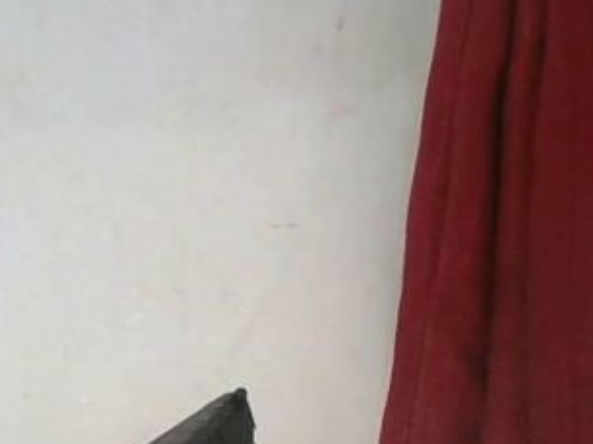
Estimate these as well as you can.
**Question:** What is the depth value of the surface at (14, 306)?
**Answer:** 219 millimetres

**Question:** Range to the surface at (556, 88)?
**Answer:** 178 millimetres

**Question:** Distance from camera to the surface at (2, 235): does it exceed 130 millimetres?
**Answer:** yes

**Question:** Depth reading at the surface at (474, 177)?
**Answer:** 183 millimetres

**Question:** What distance is the surface at (537, 45) from the camera at?
**Answer:** 180 millimetres

**Question:** The surface at (34, 382) is how far from the camera?
**Answer:** 221 millimetres

**Question:** Estimate depth: the surface at (98, 368).
**Answer:** 219 millimetres

**Question:** What is the Euclidean distance between the surface at (14, 306) and the surface at (2, 235)?
**Answer:** 17 millimetres

